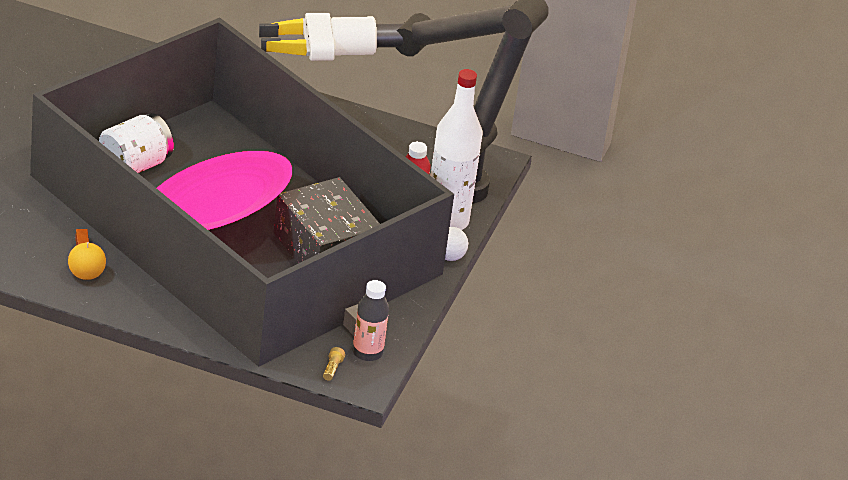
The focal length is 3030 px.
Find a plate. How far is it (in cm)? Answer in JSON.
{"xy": [228, 186], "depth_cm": 508.6}
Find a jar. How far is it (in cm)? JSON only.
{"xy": [140, 141], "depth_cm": 509.0}
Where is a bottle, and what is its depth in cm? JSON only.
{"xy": [371, 323], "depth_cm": 478.8}
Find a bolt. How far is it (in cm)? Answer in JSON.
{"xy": [333, 362], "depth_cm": 479.5}
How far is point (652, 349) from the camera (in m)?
6.093
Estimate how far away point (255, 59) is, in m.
5.189
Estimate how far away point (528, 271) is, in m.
6.245
